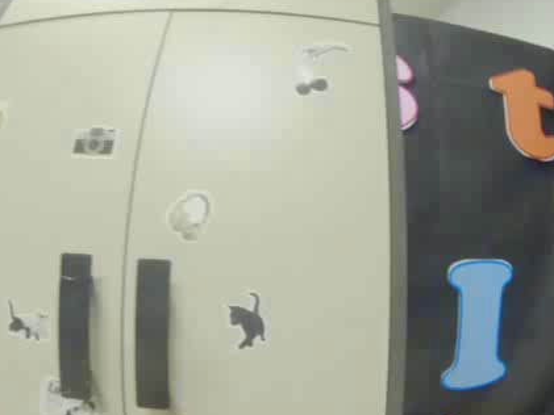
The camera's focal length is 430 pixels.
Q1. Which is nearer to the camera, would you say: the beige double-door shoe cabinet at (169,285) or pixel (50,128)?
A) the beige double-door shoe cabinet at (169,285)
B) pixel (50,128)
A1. A)

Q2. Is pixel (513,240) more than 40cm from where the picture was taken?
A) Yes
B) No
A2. A)

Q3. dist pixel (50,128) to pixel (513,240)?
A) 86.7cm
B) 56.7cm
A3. A)

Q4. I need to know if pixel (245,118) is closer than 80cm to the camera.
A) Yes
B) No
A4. A)

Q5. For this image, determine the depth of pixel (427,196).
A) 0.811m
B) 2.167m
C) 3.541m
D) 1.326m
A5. A)

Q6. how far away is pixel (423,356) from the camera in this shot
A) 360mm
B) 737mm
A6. B)

